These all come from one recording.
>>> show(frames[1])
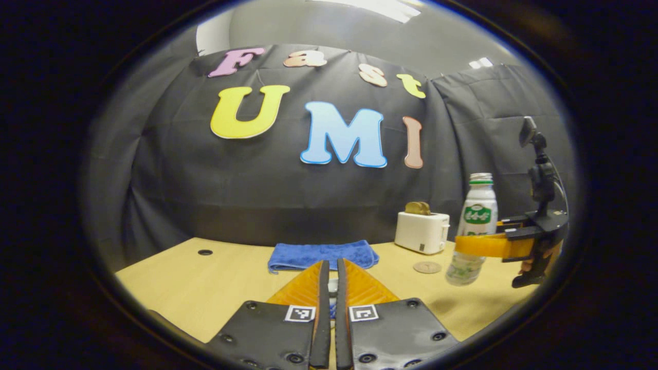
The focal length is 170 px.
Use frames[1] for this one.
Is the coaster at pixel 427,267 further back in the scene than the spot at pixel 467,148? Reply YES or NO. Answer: NO
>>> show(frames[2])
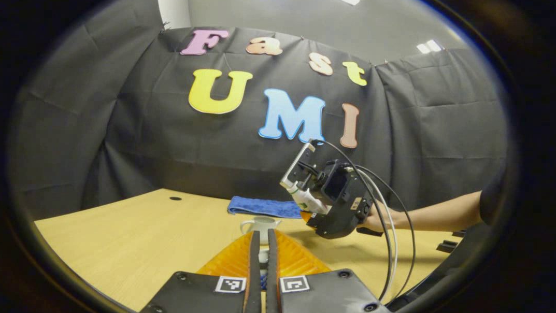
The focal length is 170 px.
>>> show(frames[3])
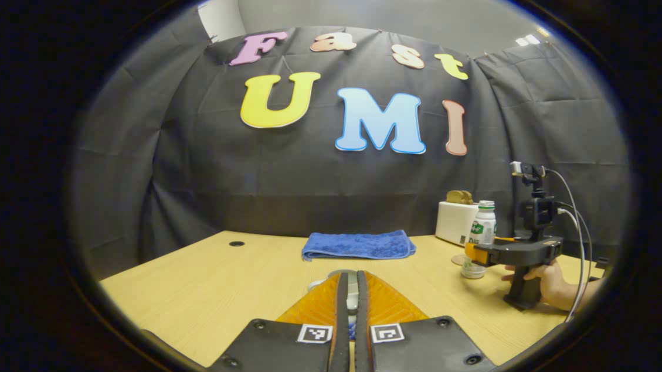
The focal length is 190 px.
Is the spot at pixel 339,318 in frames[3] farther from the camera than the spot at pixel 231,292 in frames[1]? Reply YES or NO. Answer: NO
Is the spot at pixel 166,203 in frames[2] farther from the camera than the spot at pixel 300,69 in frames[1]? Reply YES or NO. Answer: NO
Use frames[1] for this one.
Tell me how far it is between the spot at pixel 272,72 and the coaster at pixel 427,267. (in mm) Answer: 1274 millimeters
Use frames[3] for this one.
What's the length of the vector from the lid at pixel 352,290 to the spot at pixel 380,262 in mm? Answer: 464 millimeters
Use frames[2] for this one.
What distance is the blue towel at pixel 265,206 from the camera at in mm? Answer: 706 millimeters
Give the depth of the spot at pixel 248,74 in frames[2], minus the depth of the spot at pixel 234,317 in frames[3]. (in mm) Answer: 718 millimeters
